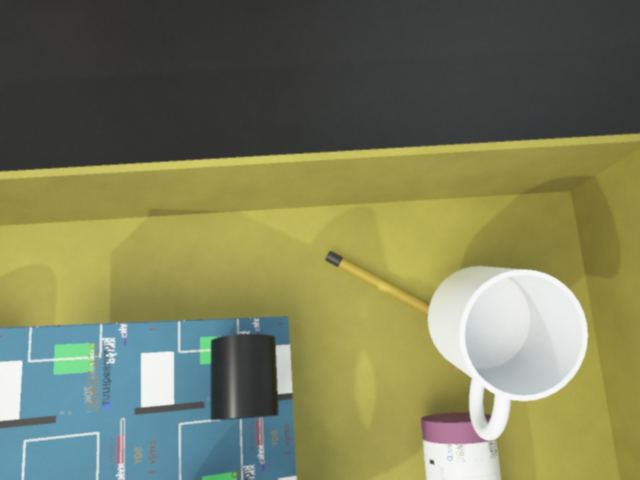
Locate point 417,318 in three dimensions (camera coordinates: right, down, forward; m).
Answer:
(0.084, 0.068, 0.441)

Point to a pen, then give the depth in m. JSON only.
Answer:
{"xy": [378, 282], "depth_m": 0.438}

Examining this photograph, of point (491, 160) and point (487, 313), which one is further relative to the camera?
point (487, 313)

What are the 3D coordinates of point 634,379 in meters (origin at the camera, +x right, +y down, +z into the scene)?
(0.238, 0.106, 0.387)

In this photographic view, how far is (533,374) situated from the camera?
1.162ft

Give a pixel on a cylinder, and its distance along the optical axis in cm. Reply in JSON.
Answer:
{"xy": [243, 377], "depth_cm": 32.3}

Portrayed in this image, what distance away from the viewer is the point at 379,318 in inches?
17.38

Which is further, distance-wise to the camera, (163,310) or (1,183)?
(163,310)

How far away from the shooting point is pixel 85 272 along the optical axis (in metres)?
0.450

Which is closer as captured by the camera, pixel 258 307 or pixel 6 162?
pixel 258 307

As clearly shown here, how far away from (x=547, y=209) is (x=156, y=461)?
38.0cm

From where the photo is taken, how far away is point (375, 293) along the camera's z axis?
446mm

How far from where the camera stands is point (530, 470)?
416mm

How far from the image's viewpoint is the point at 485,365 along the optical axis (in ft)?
1.301

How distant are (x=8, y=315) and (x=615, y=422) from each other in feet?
1.701

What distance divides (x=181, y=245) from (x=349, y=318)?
0.162m

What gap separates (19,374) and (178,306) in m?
0.142

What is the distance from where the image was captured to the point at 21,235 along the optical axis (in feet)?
1.499

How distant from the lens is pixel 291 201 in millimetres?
441
